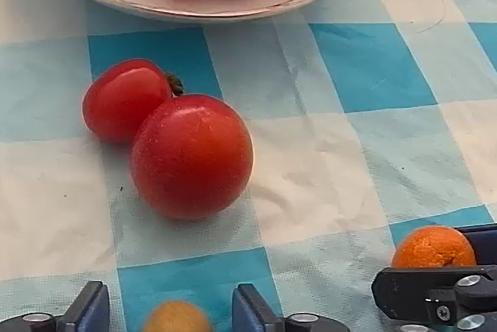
> If this image were split down the middle into two tiles, which tile would hold the red tomato @ 135,86, right or left?
left
> Someone directly in front of the camera, looking back at it, wants to face the red tomato @ 135,86. Should they turn right or left?
right
> If a horizontal line swept down the image from its top edge, which would it touch first, the red tomato @ 135,86 or the large red fruit @ 192,153?
the red tomato
